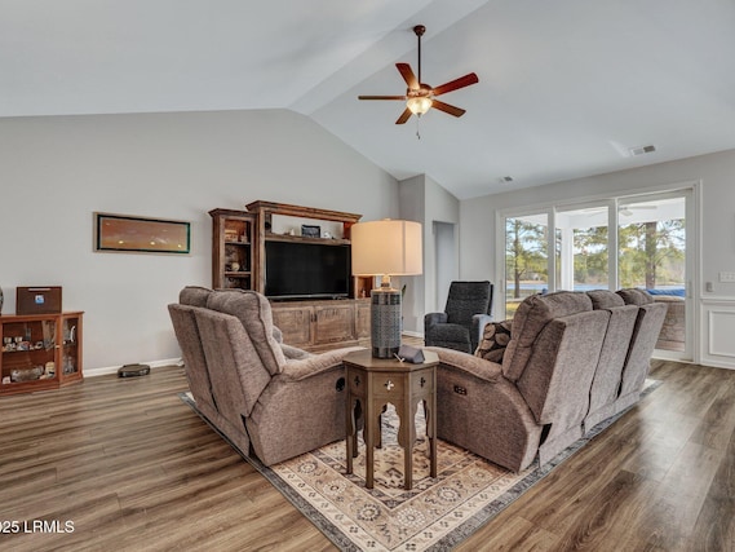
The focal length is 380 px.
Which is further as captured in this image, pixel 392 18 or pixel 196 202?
pixel 196 202

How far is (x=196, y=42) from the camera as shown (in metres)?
2.95

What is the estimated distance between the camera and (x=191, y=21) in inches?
105

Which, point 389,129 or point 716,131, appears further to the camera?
point 389,129

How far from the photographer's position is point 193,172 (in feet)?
16.2

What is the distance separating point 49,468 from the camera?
7.24 feet

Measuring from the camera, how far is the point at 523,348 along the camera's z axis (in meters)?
1.97

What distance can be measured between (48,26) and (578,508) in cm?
381

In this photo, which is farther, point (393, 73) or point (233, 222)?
point (233, 222)

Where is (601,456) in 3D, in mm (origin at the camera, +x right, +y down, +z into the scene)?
(1393, 1077, 2216)

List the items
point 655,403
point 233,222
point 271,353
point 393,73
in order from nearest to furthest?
point 271,353 < point 655,403 < point 393,73 < point 233,222

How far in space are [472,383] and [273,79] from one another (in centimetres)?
376

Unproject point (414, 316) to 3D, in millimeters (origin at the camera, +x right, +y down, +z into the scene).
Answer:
(827, 707, 6707)

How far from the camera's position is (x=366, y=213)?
6.67 m

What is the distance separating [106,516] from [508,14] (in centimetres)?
448

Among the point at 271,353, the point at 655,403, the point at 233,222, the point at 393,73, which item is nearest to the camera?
the point at 271,353

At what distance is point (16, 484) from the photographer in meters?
2.05

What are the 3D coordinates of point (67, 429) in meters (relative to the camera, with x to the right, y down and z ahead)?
(-2.07, 1.07, 2.76)

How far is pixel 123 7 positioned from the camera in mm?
2290

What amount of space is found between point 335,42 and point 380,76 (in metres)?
1.09

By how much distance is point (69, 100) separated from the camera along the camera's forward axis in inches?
138

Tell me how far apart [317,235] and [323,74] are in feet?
7.26

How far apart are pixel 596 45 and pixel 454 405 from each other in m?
3.48
